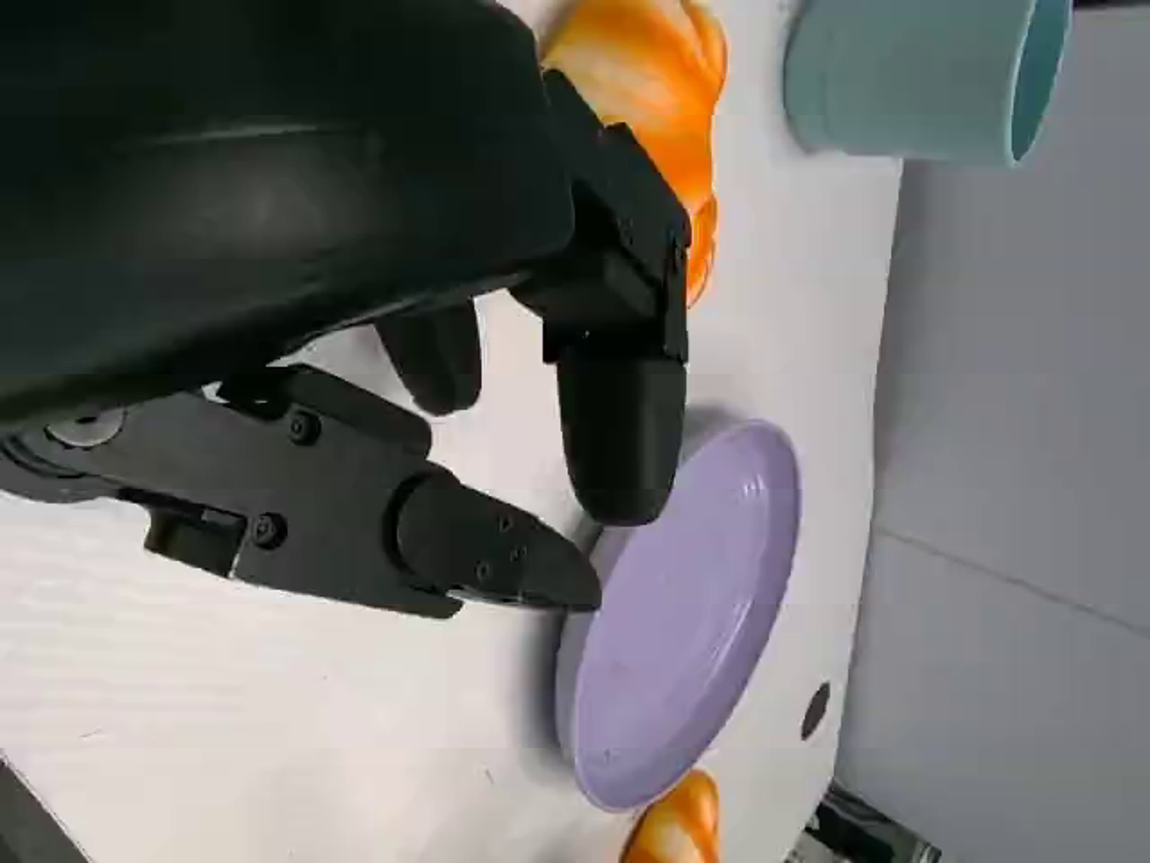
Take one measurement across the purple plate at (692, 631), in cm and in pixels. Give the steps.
True size: about 19.3 cm
Opposite edges: (606, 810), (746, 419)
Size in the image = sqrt((746 - 606)^2 + (810 - 419)^2) = 415 px
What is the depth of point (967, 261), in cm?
45.6
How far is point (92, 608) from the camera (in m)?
0.155
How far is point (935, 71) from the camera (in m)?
0.262
